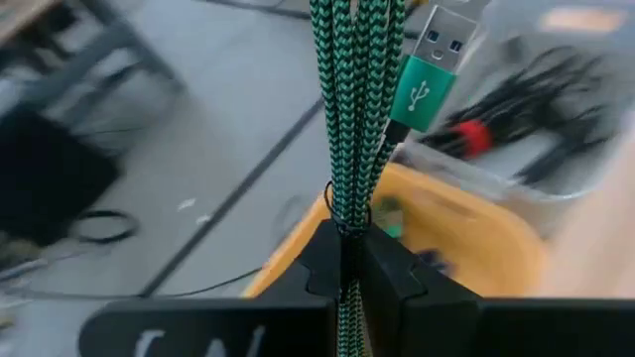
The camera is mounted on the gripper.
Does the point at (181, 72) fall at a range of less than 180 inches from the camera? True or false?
true

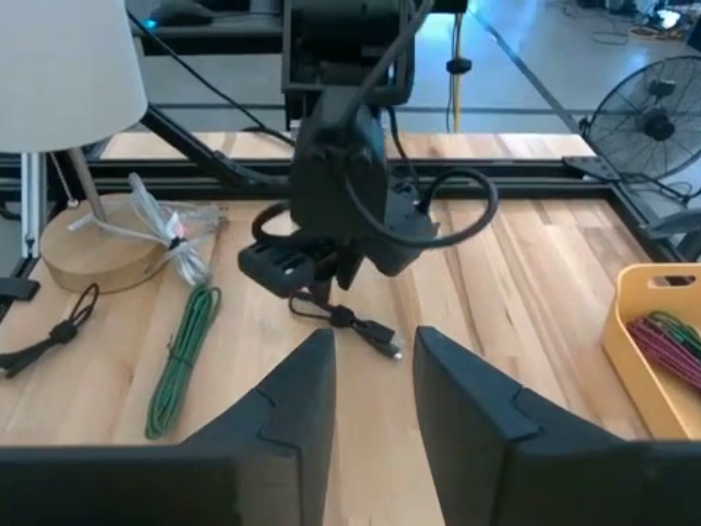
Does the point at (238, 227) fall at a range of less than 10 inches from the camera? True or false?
false

